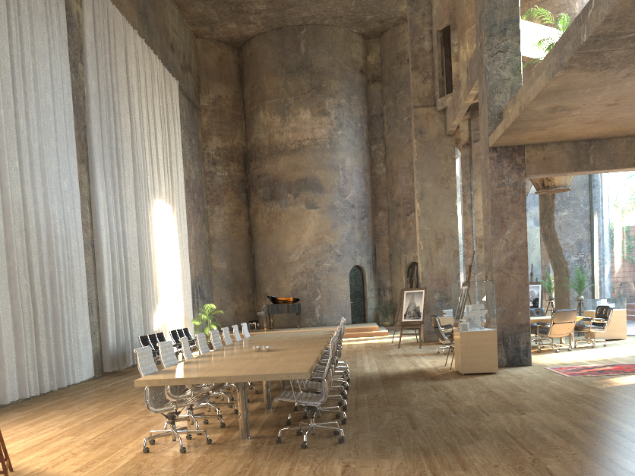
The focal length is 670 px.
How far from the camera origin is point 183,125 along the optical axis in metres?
23.6

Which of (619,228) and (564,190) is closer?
(564,190)

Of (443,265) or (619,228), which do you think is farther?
(619,228)

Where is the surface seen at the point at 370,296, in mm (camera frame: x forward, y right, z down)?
(26520, 2094, 2316)

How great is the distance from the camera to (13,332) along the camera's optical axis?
10.3 m

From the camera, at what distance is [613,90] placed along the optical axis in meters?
9.13

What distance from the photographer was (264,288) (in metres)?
26.5

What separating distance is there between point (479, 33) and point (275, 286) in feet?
49.6

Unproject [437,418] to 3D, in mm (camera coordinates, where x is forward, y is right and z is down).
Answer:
(7237, 1341, 1992)

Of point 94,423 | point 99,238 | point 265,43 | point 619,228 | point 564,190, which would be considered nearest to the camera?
point 94,423

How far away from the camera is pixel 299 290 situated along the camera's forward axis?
25.6 metres

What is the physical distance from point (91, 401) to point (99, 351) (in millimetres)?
4098

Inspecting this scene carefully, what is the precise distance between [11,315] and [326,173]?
16.8 metres

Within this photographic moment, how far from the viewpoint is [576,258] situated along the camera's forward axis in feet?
59.7

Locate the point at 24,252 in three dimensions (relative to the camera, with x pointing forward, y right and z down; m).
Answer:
(10.92, -4.81, 0.23)

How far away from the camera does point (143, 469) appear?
18.2 ft

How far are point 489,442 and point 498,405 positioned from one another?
2080mm

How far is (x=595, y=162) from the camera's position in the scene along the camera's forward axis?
12.0 metres

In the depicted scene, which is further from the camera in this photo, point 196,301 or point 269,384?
point 196,301

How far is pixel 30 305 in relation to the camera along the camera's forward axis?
10852mm

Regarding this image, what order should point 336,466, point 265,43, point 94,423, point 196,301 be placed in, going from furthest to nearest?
point 265,43
point 196,301
point 94,423
point 336,466

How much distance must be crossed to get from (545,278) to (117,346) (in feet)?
47.0

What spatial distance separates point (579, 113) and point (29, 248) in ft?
29.1
